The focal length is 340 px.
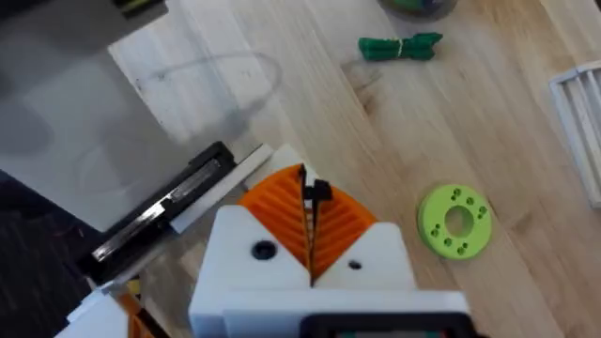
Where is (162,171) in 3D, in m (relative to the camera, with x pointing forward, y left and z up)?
(0.179, 0.074, -0.004)

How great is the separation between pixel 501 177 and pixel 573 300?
17.9 cm

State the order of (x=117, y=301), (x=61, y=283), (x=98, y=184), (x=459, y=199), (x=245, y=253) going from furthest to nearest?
(x=61, y=283)
(x=459, y=199)
(x=117, y=301)
(x=98, y=184)
(x=245, y=253)

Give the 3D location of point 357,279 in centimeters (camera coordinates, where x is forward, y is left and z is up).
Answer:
(12.8, -2.0, -4.3)

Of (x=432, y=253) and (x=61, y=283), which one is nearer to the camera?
(x=432, y=253)

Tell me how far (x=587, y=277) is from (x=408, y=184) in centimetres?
26.9

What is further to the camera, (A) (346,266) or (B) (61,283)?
(B) (61,283)

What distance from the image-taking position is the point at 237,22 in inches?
16.42

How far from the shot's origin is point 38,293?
1020 millimetres

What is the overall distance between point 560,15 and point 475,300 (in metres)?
0.423

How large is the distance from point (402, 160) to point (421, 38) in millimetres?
152

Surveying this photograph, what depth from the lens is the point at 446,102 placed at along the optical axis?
0.447 meters

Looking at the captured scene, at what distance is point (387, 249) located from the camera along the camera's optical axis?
14.9 centimetres

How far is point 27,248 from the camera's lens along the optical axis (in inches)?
40.64

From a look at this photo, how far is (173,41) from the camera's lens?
0.401m

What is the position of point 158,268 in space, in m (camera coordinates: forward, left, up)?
(0.363, 0.155, -0.111)

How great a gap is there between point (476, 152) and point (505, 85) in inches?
4.19

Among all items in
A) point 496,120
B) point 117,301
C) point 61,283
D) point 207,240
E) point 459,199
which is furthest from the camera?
point 61,283

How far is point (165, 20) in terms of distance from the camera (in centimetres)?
40.4

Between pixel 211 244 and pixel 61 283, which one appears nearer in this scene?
pixel 211 244

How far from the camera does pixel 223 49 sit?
0.409 m

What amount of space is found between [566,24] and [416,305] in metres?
0.576

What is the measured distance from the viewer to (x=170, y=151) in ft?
0.574
